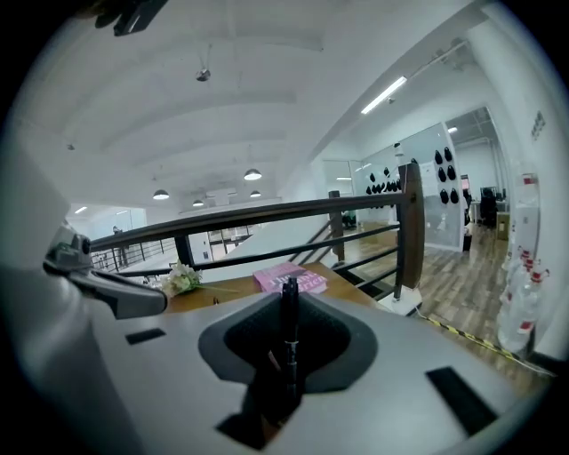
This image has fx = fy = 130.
Checking: how far is the point at 198,172 from my camera right now? Answer in feet.

Approx. 13.9 ft.

please estimate depth for the point at 348,208
Answer in feet.

Approx. 2.3 ft.

How far from the point at 375,177 is the railing at 266,217? Answer in feet.

Approx. 13.1 ft.

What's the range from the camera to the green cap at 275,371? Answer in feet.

This photo doesn't show any green cap.

